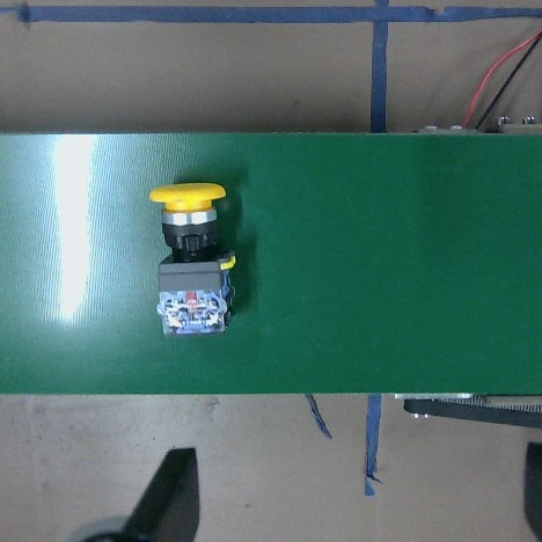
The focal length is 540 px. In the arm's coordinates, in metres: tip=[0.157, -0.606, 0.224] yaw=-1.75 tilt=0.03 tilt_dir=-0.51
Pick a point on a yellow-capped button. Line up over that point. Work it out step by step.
Yellow-capped button: pixel (183, 197)
Going straight down, the gripper lands at: (337, 341)
Error right in the image ≈ -0.078 m
Error up in the image ≈ 0.083 m
Image right, in the arm's axes = (cos(yaw), sin(yaw)) = (cos(-1.75), sin(-1.75)) = (-0.178, -0.984)
Image up, in the arm's axes = (-sin(yaw), cos(yaw)) = (0.984, -0.178)
Move = error right × image right + error up × image up = -0.078 × (-0.178, -0.984) + 0.083 × (0.984, -0.178) = (0.096, 0.062) m
New position = tip + move = (0.157, -0.606) + (0.096, 0.062) = (0.253, -0.544) m
Distance to move = √(0.096² + 0.062²) = 0.114 m
Lined up already (within 0.02 m)? 0.114 ≥ 0.02, so no
